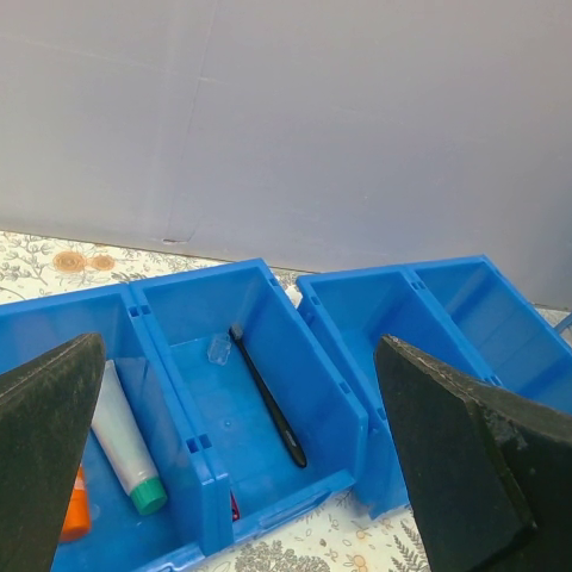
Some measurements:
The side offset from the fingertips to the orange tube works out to 130 mm left.
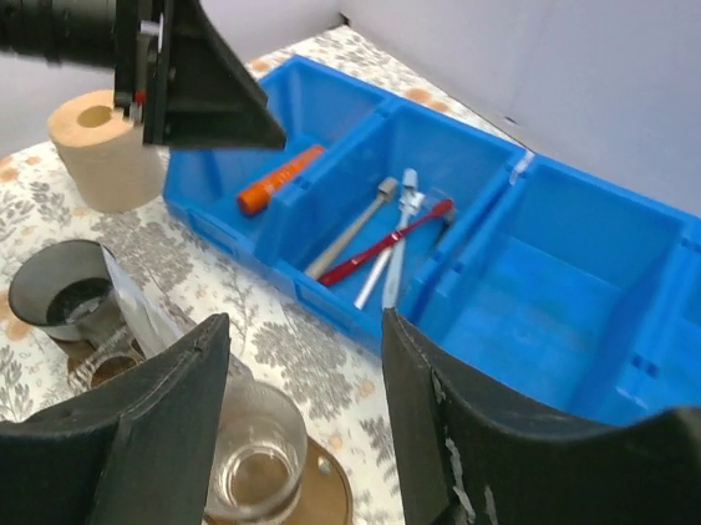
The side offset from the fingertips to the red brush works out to 148 mm right.
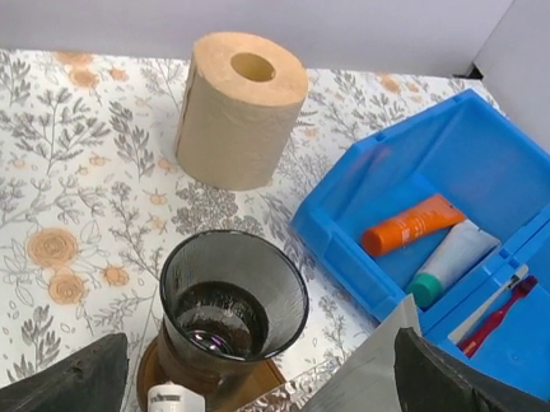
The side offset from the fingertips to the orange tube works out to 177 mm right.
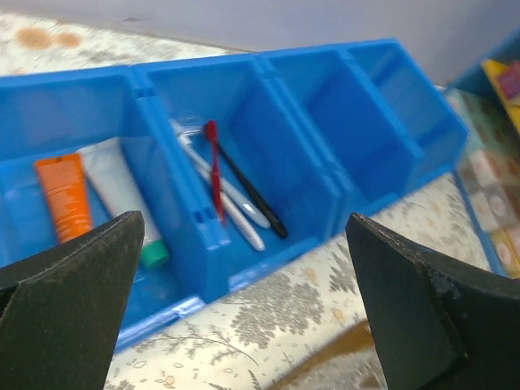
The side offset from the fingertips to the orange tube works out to 196 mm left.
